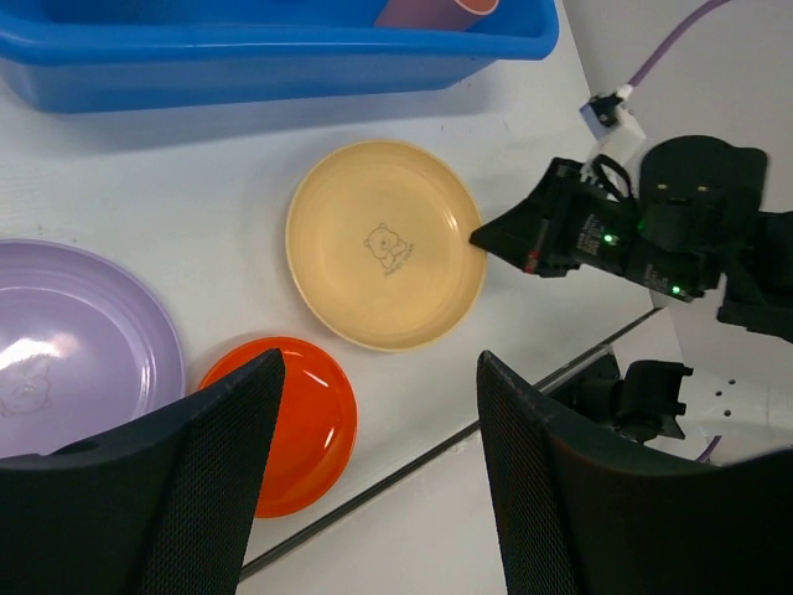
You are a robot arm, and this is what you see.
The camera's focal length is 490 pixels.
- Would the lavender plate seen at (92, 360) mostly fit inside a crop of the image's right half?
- No
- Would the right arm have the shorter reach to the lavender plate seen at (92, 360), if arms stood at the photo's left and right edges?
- No
